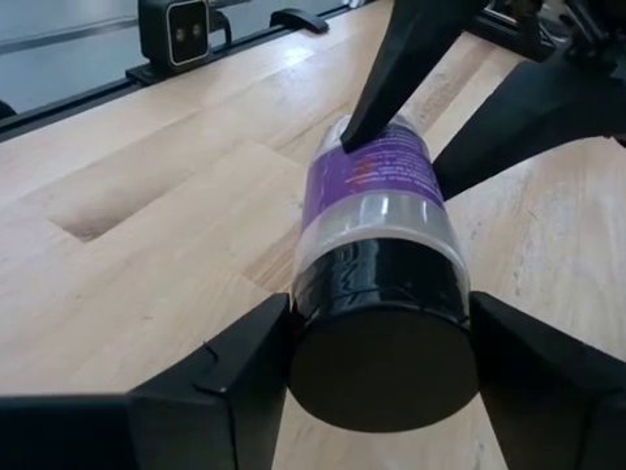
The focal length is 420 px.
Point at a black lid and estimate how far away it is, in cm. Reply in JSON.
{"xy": [381, 379], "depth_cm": 8.7}
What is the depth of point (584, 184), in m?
0.36
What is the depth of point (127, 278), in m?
0.19
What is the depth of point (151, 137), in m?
0.27
